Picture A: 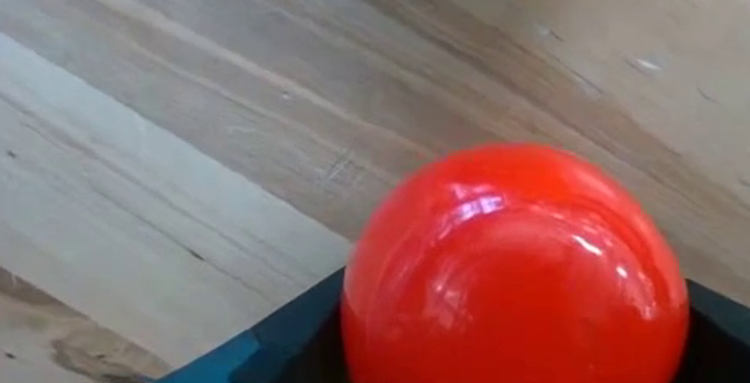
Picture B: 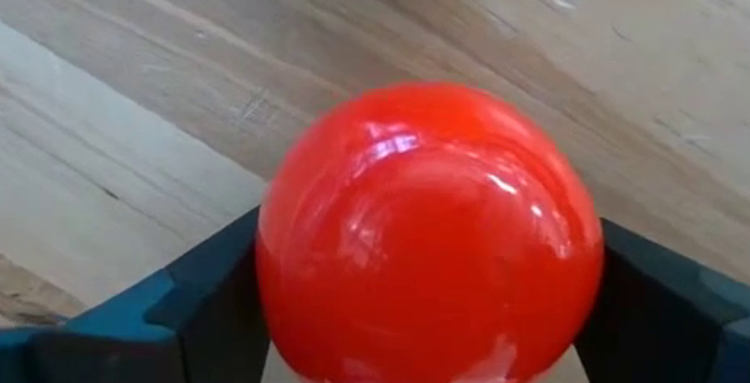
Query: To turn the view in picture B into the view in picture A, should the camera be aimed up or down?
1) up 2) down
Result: 1
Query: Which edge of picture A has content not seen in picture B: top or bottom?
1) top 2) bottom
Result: 1
